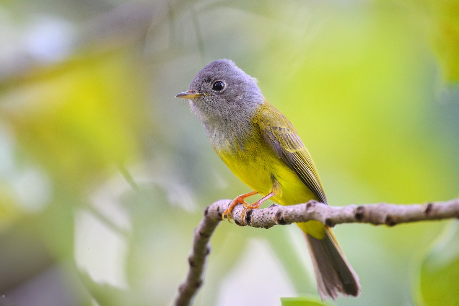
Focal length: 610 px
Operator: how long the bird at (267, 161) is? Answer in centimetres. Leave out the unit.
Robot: 11.0
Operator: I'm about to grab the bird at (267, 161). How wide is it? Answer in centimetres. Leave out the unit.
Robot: 4.4
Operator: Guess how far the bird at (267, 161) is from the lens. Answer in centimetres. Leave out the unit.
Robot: 24.0
